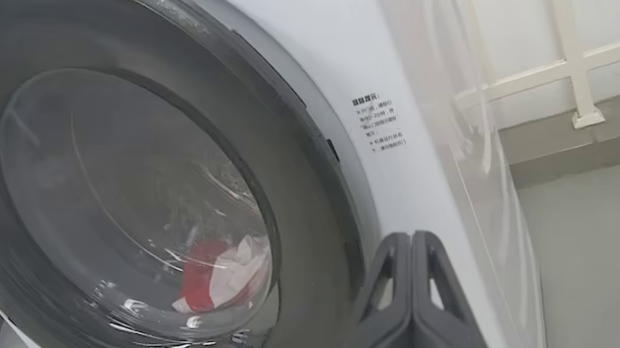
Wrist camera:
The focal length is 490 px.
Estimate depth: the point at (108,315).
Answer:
583mm
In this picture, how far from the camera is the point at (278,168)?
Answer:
371mm
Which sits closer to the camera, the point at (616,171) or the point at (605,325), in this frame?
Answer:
the point at (605,325)
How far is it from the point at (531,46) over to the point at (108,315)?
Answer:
1139mm
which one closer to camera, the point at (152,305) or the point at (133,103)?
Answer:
the point at (133,103)
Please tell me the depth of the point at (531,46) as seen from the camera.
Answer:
1215mm
